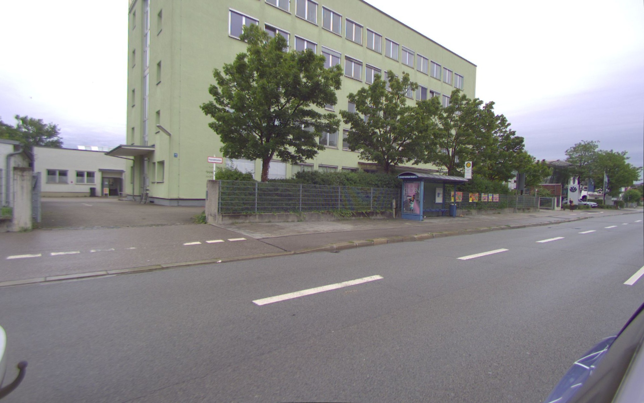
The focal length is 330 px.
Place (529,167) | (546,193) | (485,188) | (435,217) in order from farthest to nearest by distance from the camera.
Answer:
(546,193) → (529,167) → (485,188) → (435,217)

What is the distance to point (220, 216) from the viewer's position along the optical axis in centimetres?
1285

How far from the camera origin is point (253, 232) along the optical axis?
37.5ft

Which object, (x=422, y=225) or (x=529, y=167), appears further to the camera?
(x=529, y=167)

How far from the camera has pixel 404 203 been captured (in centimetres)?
1970

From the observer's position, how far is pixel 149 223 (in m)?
11.6

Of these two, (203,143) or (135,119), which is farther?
(135,119)

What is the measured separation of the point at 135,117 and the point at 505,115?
3309 centimetres

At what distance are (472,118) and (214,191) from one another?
2026cm

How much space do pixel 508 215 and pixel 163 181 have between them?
83.1 ft

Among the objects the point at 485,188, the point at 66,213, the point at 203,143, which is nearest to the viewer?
the point at 66,213

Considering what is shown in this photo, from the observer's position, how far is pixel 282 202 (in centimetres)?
1517

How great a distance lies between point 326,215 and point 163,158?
12.5 m

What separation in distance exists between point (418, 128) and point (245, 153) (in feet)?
37.6

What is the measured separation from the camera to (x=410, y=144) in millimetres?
20251

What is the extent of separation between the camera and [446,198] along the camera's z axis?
77.6 feet

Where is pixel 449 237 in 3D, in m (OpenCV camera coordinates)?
(5.19, 1.50, 13.09)

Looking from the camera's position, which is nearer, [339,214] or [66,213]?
[66,213]

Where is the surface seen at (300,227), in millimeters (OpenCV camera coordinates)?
(-671, 1134, 13004)

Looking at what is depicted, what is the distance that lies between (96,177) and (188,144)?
24932 mm

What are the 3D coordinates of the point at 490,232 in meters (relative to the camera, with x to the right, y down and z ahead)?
(7.80, 1.53, 15.05)

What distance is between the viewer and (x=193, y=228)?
36.7 feet

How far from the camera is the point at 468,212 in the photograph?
83.2ft
